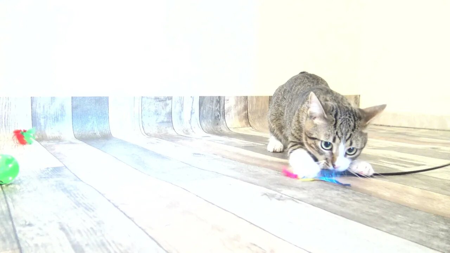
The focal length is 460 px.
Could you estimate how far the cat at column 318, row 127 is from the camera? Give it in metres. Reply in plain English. The cat at column 318, row 127 sits about 0.789 m away.
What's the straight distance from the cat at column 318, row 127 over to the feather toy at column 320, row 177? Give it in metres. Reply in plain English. Straight line: 0.086 m.
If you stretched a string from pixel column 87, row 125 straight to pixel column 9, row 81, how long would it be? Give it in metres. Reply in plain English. About 0.211 m apart.
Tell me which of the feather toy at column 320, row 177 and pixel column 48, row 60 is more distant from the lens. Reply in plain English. It's pixel column 48, row 60.
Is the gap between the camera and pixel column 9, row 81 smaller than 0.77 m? no
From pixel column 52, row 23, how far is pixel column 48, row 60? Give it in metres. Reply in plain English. Straight line: 0.088 m.
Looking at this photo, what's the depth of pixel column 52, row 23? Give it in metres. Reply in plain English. 1.086 m, roughly.
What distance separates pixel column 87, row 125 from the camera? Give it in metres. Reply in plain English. Its depth is about 1.173 m.
